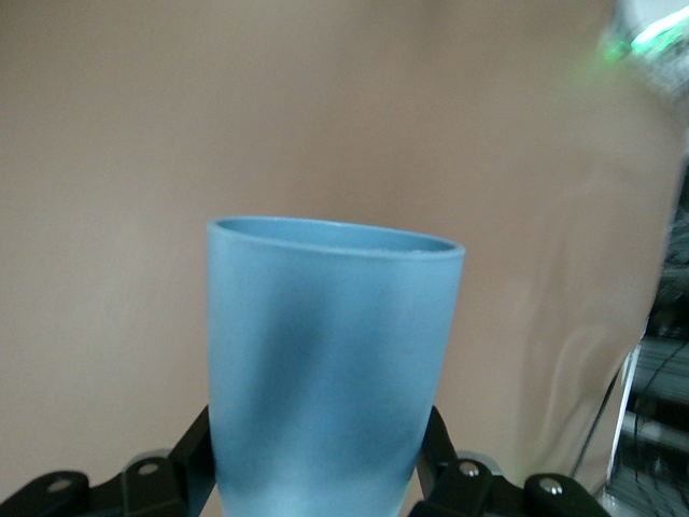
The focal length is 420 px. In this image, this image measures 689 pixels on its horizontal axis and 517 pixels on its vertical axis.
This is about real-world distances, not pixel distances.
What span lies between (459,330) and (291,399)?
565 mm

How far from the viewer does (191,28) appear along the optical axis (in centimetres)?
52.1

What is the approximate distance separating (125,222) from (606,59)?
852mm

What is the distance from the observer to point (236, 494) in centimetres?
11.5

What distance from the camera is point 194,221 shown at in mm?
512

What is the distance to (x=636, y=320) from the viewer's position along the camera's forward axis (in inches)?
29.72

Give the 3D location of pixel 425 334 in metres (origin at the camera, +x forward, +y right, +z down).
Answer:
(0.100, 0.019, 0.017)

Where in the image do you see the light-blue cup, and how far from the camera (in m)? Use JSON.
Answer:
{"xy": [328, 366], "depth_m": 0.093}

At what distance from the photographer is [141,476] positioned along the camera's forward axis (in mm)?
106

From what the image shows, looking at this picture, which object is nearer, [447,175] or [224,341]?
[224,341]

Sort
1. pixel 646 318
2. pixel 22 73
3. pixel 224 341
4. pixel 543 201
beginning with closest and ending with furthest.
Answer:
pixel 224 341
pixel 22 73
pixel 543 201
pixel 646 318

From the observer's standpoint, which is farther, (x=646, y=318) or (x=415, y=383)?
(x=646, y=318)

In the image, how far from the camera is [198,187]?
515 millimetres

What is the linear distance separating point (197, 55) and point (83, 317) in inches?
13.59

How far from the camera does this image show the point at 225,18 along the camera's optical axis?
53.6cm

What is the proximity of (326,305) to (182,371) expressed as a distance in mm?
471

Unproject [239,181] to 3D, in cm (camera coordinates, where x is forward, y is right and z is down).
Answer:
(53.2, -13.8, -10.4)

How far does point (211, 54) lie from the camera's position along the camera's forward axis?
1.733 ft
